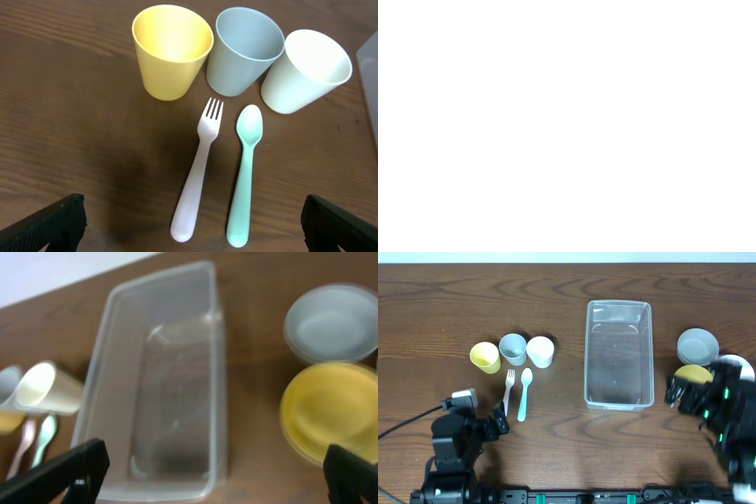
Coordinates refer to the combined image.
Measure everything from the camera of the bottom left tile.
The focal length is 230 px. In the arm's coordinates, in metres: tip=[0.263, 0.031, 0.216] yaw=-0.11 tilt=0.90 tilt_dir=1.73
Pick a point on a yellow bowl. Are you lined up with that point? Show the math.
Yellow bowl: pixel (341, 412)
Going straight down, the gripper lands at: (267, 474)
Error right in the image ≈ 0.101 m
Error up in the image ≈ 0.072 m
Image right, in the arm's axes = (cos(yaw), sin(yaw)) = (cos(-0.11), sin(-0.11)) = (0.994, -0.110)
Image up, in the arm's axes = (-sin(yaw), cos(yaw)) = (0.110, 0.994)
Move = error right × image right + error up × image up = 0.101 × (0.994, -0.110) + 0.072 × (0.110, 0.994) = (0.108, 0.060) m
New position = tip + move = (0.263, 0.031) + (0.108, 0.060) = (0.371, 0.091) m
Distance to move = √(0.108² + 0.060²) = 0.124 m
Lined up (within 0.02 m)? 0.124 ≥ 0.02, so no
